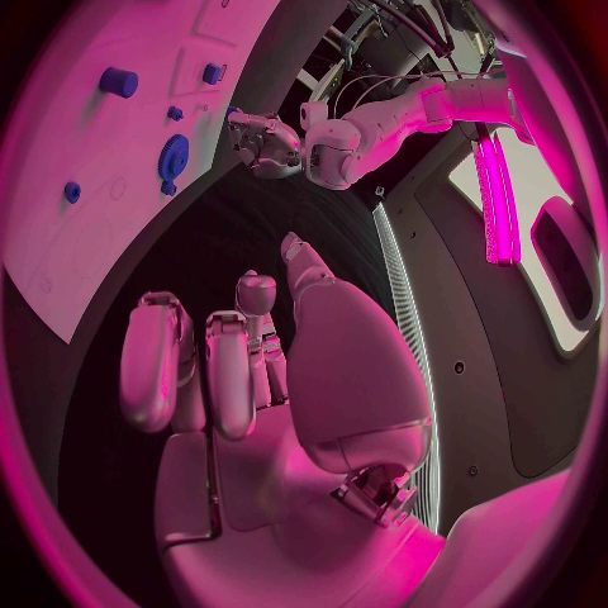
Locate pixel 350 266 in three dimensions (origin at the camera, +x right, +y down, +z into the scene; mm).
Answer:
(446, -265, 1447)

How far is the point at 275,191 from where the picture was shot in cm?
118.6

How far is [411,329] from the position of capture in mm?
1481

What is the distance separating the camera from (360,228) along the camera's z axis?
6.505 ft

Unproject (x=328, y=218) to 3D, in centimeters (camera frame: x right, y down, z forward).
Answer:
(28.3, -66.4, 155.9)

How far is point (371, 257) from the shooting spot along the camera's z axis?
6.045 feet

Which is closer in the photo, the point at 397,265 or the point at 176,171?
the point at 176,171

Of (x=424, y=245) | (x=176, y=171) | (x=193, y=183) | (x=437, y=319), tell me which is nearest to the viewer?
(x=176, y=171)

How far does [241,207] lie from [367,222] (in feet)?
6.63

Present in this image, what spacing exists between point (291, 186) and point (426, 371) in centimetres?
173.6

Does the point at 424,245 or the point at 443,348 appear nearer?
the point at 443,348

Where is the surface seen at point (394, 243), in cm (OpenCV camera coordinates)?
(129.5, -65.9, 206.2)

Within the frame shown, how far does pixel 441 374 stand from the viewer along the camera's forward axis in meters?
1.08

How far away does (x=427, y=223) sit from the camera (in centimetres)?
163.4

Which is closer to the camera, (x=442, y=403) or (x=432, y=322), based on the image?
(x=442, y=403)

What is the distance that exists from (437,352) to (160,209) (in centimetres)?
179.4

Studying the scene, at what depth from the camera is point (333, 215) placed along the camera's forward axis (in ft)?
5.42

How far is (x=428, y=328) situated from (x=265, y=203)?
1629 millimetres

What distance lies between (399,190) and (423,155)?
2.108ft

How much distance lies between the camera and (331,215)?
1.61 meters

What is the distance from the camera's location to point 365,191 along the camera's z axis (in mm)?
2593

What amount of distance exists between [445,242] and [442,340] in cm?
85.1

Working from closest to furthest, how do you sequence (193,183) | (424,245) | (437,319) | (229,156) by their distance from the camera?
1. (193,183)
2. (229,156)
3. (437,319)
4. (424,245)
